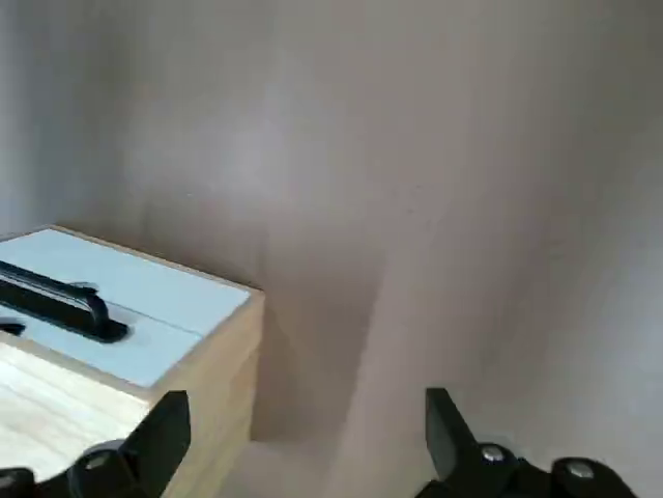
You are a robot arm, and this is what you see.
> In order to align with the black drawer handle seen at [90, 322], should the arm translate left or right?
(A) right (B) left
B
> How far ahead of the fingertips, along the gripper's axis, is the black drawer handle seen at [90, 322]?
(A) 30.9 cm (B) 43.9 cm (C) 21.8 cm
C
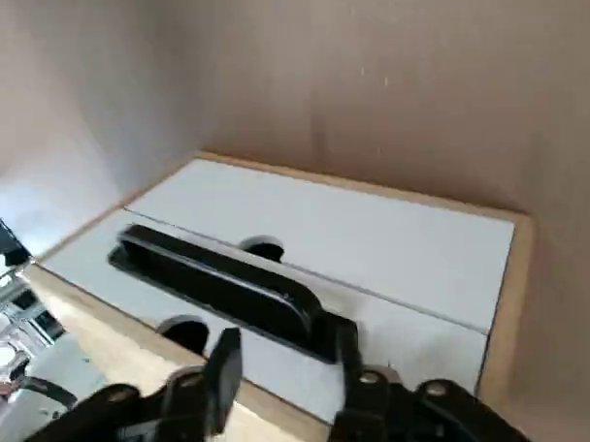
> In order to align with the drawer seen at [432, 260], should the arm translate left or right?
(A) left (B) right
B
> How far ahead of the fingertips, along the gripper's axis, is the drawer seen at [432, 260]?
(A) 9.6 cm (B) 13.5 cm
A
